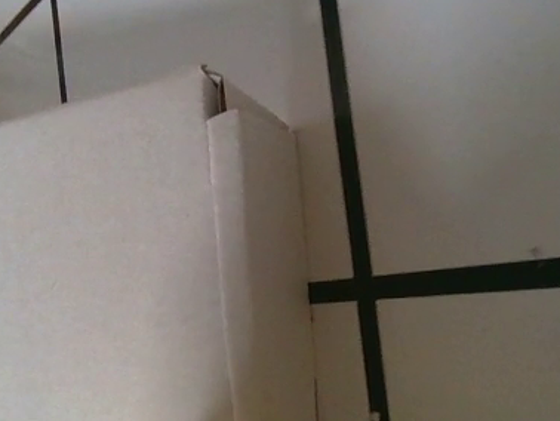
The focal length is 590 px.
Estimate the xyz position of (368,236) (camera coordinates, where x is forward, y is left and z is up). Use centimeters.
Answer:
(10.0, -1.5, -0.5)

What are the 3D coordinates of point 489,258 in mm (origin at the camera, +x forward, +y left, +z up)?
(86, -30, -7)

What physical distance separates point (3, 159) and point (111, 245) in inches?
1.20

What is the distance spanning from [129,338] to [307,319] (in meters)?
0.032

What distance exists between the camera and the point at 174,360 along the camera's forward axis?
0.298 feet

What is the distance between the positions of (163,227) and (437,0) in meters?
0.053

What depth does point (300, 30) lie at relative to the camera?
11.0 cm

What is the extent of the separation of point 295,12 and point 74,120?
0.146 feet

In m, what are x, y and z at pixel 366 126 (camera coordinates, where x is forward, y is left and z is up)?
(0.100, -0.014, 0.014)

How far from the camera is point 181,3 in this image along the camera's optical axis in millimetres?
134

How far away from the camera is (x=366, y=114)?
0.329ft

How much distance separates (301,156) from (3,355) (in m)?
0.069

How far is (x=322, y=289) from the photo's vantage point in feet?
0.350

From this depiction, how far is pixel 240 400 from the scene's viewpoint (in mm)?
85

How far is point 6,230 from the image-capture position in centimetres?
10.6

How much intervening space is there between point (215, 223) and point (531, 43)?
49 mm

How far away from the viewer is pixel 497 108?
8.5cm

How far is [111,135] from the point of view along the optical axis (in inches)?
3.84
